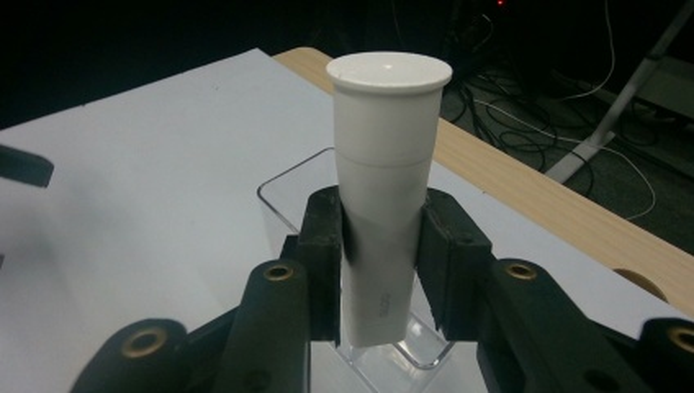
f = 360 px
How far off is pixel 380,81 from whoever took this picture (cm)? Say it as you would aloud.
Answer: seven centimetres
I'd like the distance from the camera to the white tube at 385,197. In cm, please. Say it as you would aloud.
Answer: nine centimetres
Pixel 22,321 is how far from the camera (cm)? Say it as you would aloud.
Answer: twenty-five centimetres
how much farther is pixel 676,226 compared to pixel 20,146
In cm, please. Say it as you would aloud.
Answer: seventy-seven centimetres
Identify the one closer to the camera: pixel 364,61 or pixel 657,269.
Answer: pixel 364,61
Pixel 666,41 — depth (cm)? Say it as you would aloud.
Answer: one hundred eight centimetres
